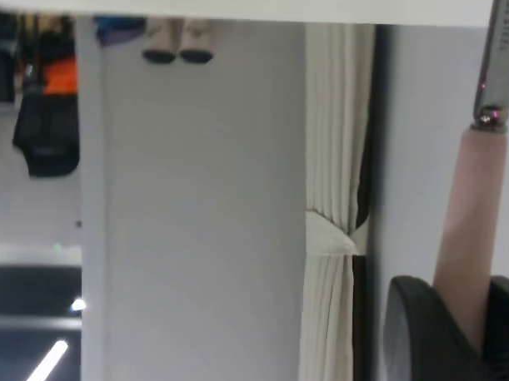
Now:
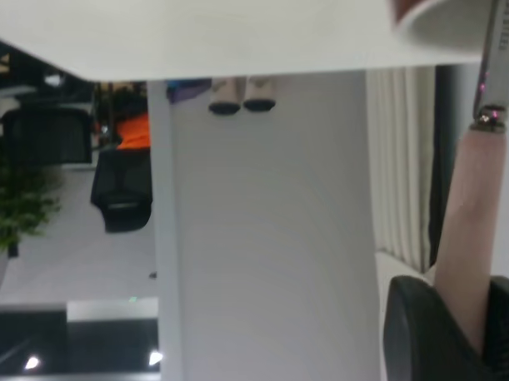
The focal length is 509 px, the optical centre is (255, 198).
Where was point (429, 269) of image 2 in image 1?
[356, 230]
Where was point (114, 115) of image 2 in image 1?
[40, 56]
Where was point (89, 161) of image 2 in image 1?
[12, 102]
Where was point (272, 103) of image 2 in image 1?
[210, 55]
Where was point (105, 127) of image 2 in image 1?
[29, 68]
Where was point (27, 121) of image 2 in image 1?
out of view
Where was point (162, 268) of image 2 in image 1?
[88, 217]
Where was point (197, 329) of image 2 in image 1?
[123, 281]
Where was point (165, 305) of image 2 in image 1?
[89, 253]
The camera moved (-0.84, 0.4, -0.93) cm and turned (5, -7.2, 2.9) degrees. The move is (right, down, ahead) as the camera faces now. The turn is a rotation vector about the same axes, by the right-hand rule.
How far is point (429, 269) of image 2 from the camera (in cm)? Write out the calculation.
Match in image 1: (356, 230)
Lens distortion: small
Corrected for the turn = (356, 230) rotated by (-5, 7.2, -2.9) degrees = (429, 270)
Shift in y = 270 - 269 = 1 px, too small to triangulate
Depth by eye: about 112.8 cm
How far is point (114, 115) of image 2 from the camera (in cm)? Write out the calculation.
Match in image 1: (40, 56)
Lens distortion: small
Corrected for the turn = (40, 56) rotated by (-5, 7.2, -2.9) degrees = (110, 117)
Shift in x = 110 - 114 = -4 px, too small to triangulate
Depth by eye: about 283.7 cm
